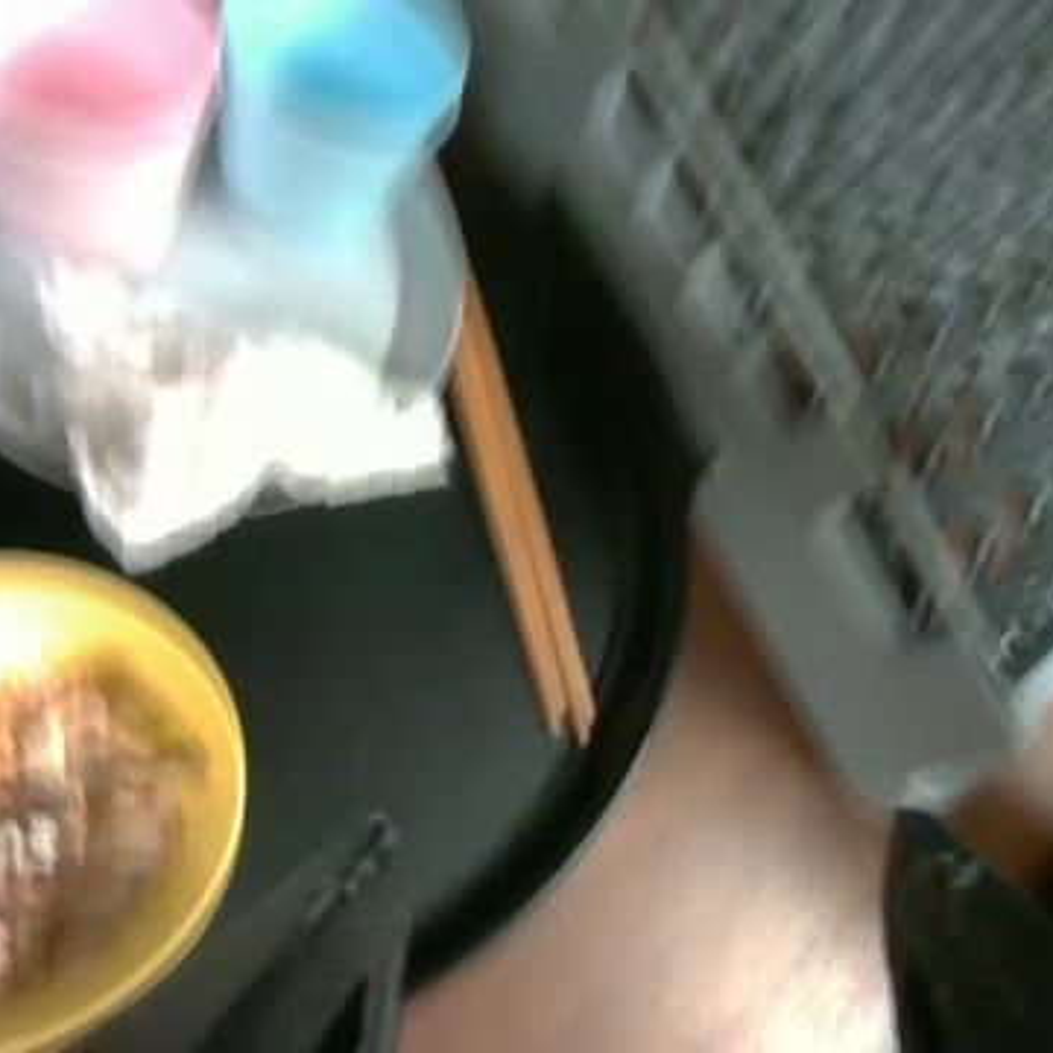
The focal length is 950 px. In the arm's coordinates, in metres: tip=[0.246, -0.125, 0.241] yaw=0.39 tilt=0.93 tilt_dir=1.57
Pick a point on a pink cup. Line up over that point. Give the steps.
Pink cup: at (68, 83)
Going straight down, the gripper lands at: (289, 883)
Offset right in the image ≈ -0.104 m
Offset up in the image ≈ 0.218 m
Image right, in the arm's axes = (cos(yaw), sin(yaw)) = (cos(0.39), sin(0.39)) = (0.925, 0.380)
Image up, in the arm's axes = (-sin(yaw), cos(yaw)) = (-0.380, 0.925)
Move = offset right × image right + offset up × image up = -0.104 × (0.925, 0.380) + 0.218 × (-0.380, 0.925) = (-0.179, 0.162) m
Goal = tip + move = (0.246, -0.125) + (-0.179, 0.162) = (0.067, 0.037) m
Length of the move = √((-0.179)² + 0.162²) = 0.241 m
Lined up to begin with (within 0.02 m)? 0.241 ≥ 0.02, so no
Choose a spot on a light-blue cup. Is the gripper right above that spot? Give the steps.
Light-blue cup: at (346, 68)
Going straight down, the gripper lands at: (289, 883)
Offset right in the image ≈ -0.030 m (measured in the arm's xy plane; from this camera angle, the point appears right of the landing spot)
Offset up in the image ≈ 0.264 m
Image right, in the arm's axes = (cos(yaw), sin(yaw)) = (cos(0.39), sin(0.39)) = (0.925, 0.380)
Image up, in the arm's axes = (-sin(yaw), cos(yaw)) = (-0.380, 0.925)
Move = offset right × image right + offset up × image up = -0.030 × (0.925, 0.380) + 0.264 × (-0.380, 0.925) = (-0.128, 0.233) m
Goal = tip + move = (0.246, -0.125) + (-0.128, 0.233) = (0.118, 0.108) m
Length of the move = √((-0.128)² + 0.233²) = 0.266 m
Lined up (within 0.02 m)? 0.266 ≥ 0.02, so no
